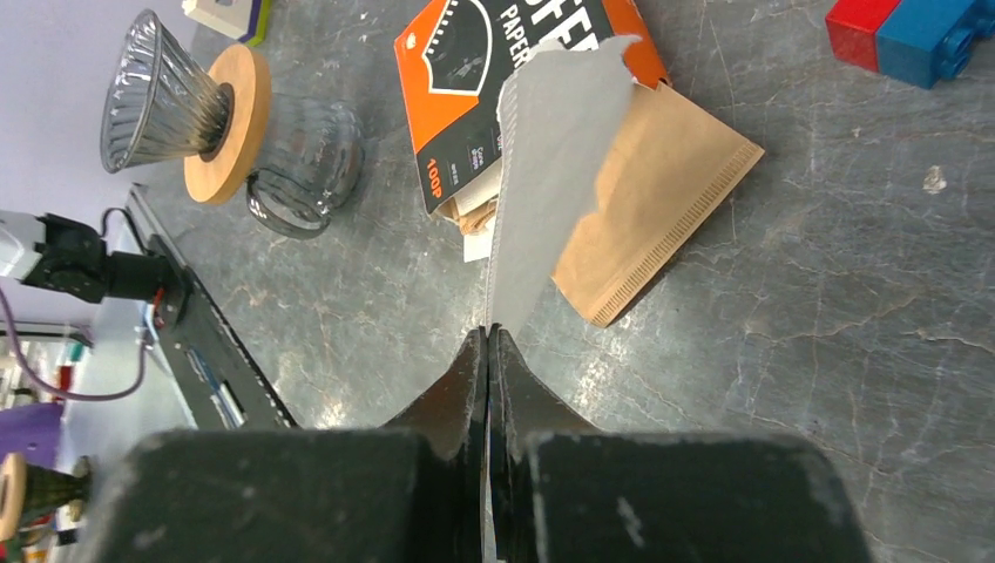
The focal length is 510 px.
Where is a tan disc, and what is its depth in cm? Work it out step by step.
Location: (216, 175)
Endpoints: (208, 203), (251, 51)
Size in pixels = √((251 - 208)² + (203 - 51)²) = 158 px
True size ≈ 11.1 cm
Distance = focal length × true size / size in pixels = 510 × 11.1 / 158 = 35.8 cm
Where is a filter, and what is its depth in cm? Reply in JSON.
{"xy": [167, 106], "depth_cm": 31.1}
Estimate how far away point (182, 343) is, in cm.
63.1
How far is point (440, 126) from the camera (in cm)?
28.7
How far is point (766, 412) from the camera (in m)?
0.21
